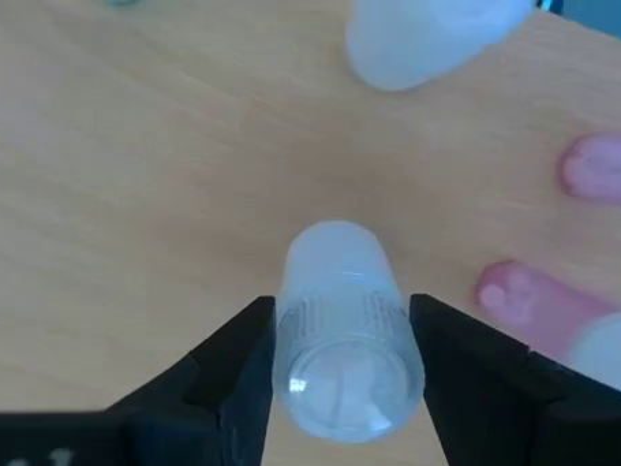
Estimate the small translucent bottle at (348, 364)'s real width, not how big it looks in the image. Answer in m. ~0.028 meters
